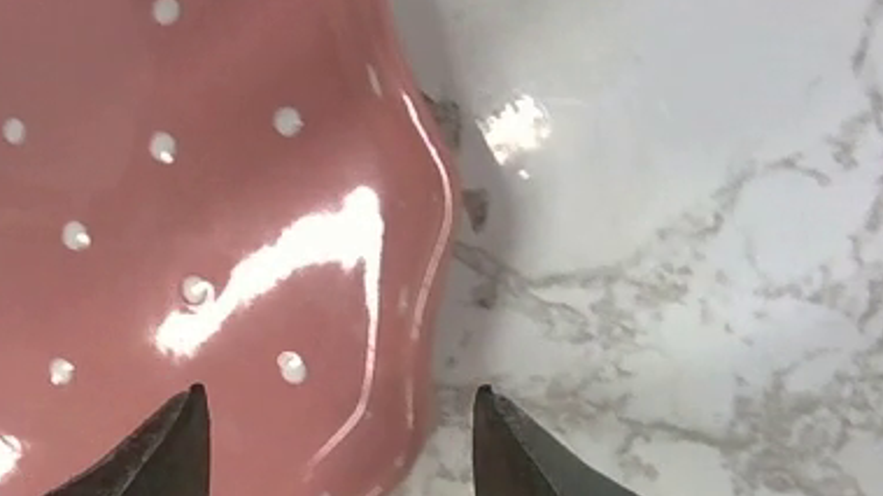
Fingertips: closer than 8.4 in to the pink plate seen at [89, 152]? yep
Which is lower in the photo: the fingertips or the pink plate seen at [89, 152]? the fingertips
